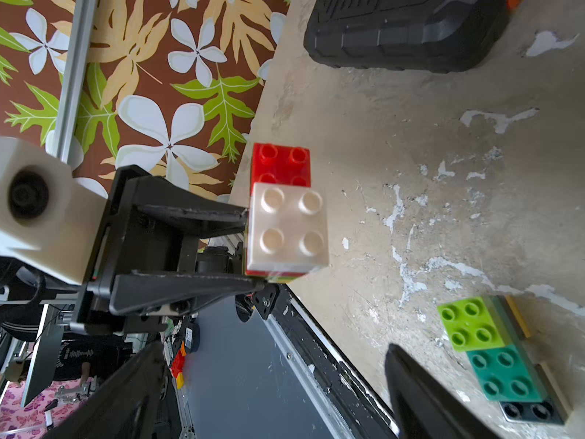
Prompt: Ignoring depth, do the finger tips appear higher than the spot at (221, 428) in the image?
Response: yes

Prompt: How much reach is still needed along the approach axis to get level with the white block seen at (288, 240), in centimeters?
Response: 2.2 centimeters

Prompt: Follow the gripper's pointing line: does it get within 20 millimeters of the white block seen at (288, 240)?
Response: no

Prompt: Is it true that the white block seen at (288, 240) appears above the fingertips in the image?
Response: yes

